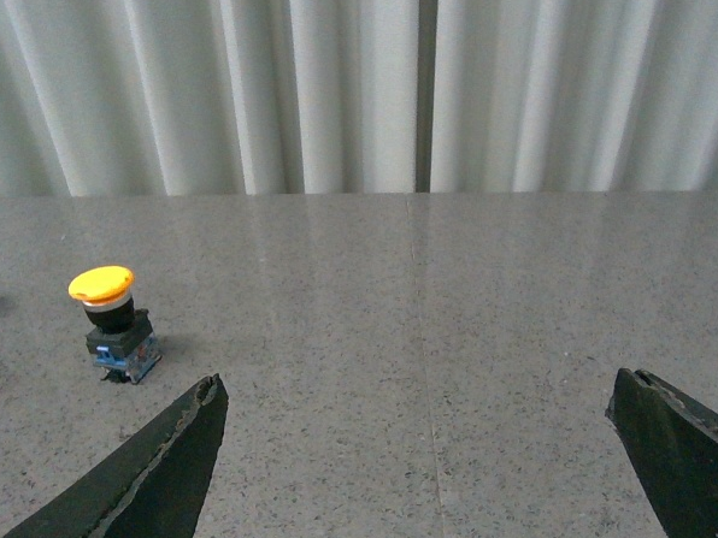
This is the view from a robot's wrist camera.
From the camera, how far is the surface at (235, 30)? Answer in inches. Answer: 23.2 inches
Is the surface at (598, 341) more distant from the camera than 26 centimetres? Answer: yes
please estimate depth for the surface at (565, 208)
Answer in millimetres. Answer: 612 millimetres
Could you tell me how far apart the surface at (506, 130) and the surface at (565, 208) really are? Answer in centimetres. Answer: 14.0 centimetres
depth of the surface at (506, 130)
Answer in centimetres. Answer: 66.5 centimetres
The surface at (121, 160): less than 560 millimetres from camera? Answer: no
